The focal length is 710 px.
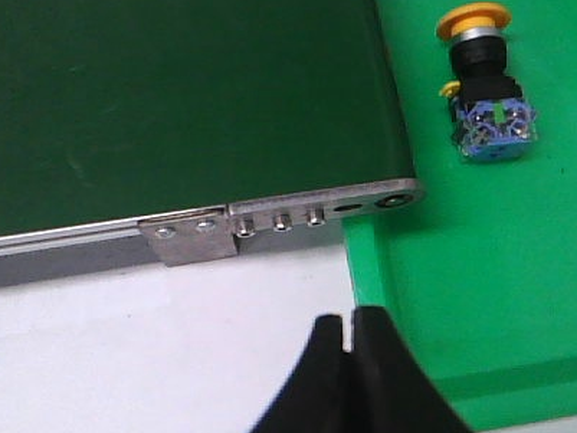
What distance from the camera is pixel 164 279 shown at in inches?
13.23

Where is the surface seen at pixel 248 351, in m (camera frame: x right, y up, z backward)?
(-0.018, -0.061, -0.327)

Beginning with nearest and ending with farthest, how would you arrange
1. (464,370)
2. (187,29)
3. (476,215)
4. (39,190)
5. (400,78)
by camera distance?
(39,190), (187,29), (464,370), (476,215), (400,78)

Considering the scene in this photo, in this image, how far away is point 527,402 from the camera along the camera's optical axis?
293 mm

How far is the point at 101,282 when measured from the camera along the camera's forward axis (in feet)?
1.099

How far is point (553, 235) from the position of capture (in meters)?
0.340

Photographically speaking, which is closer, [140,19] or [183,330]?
[140,19]

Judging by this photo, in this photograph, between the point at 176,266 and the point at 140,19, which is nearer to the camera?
the point at 140,19

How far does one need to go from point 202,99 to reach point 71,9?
68 millimetres

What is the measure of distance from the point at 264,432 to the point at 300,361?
18 mm

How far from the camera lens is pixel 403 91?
36.3 centimetres

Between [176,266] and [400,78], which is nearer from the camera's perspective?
[176,266]

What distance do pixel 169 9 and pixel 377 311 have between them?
222 mm

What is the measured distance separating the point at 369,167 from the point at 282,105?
0.043 m

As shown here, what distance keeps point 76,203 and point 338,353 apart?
19.7cm

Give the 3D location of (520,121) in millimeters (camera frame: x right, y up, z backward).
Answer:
(110, 45, -329)

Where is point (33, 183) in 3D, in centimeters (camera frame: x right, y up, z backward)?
(-9.5, 1.3, -27.6)

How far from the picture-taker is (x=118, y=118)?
11.18 inches

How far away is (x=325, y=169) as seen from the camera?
0.279 metres

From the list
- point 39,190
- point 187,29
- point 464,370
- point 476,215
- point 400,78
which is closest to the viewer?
point 39,190

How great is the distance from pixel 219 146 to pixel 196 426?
0.124 metres

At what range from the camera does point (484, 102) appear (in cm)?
33.0

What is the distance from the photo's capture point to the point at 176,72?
0.290 metres
